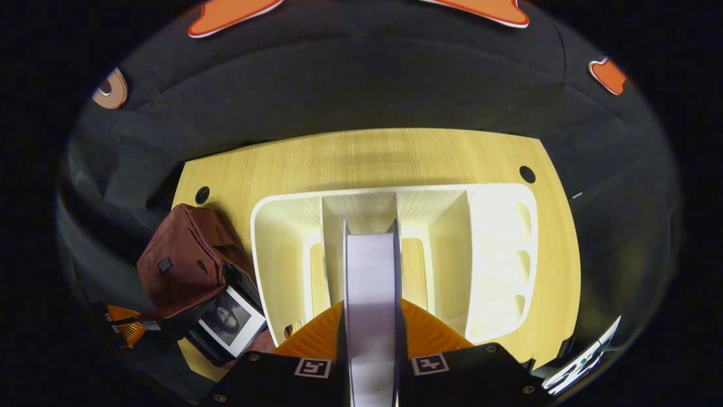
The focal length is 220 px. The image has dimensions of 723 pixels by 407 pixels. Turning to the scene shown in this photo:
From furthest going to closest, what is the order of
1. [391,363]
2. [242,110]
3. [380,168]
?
[380,168]
[242,110]
[391,363]

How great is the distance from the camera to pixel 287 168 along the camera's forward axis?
18.28 inches

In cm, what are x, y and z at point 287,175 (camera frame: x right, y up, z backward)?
(-16.8, 7.4, -45.7)

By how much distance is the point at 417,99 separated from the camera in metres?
0.323

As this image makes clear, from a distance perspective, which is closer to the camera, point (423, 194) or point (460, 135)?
point (423, 194)

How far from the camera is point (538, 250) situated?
338mm

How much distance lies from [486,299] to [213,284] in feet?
1.393

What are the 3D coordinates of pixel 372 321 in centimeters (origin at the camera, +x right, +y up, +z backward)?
(0.6, -7.2, -9.8)

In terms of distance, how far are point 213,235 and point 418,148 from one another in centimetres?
47.4

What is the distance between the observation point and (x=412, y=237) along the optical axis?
376 mm

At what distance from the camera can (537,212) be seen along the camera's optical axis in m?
0.373

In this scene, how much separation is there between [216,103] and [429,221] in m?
0.432

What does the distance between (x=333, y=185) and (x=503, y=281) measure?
36.5 cm

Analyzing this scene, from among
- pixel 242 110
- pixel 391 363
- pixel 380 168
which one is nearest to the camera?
pixel 391 363

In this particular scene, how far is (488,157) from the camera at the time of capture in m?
0.438

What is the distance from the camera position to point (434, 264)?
34.6cm

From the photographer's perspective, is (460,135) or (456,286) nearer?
(456,286)

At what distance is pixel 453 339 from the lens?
0.074 metres

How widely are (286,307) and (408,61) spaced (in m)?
0.440

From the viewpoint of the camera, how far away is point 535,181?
403mm

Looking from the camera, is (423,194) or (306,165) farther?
(306,165)

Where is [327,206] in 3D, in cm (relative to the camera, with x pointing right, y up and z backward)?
(-3.9, -0.3, -24.1)

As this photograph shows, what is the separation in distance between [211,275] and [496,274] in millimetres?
439
